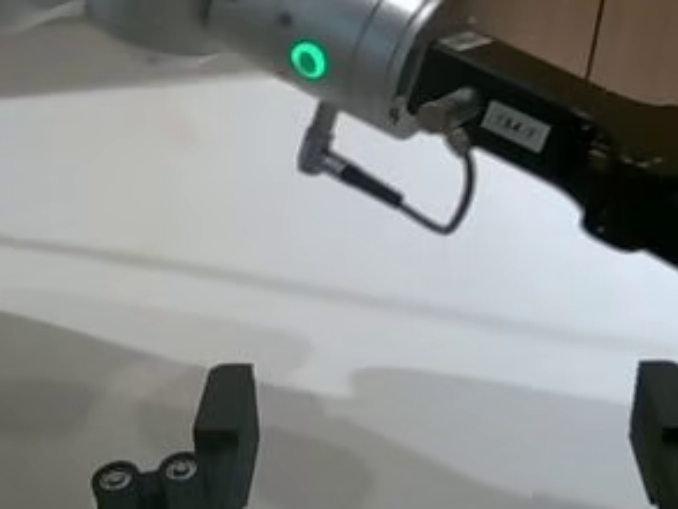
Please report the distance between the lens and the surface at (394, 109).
That's 299 millimeters.

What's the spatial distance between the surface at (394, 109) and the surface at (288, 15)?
My estimate is 48 millimeters.

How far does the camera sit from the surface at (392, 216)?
The surface at (392, 216) sits about 620 millimeters away.

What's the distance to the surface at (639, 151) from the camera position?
Estimated at 259 millimeters.

